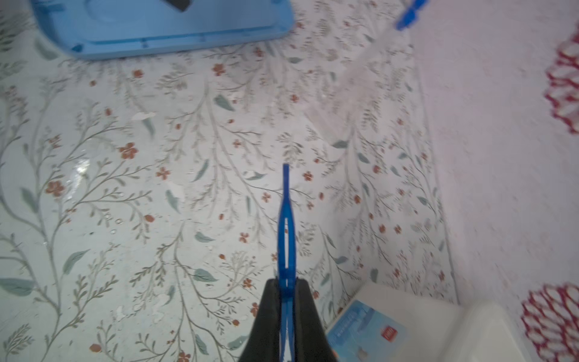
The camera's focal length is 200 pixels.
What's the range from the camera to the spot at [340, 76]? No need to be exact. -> 0.39m.
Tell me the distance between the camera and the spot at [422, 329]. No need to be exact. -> 0.22m.
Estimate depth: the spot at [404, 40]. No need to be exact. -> 0.48m.
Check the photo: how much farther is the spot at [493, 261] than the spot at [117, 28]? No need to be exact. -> 0.15m.
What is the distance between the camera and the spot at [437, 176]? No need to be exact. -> 0.46m.
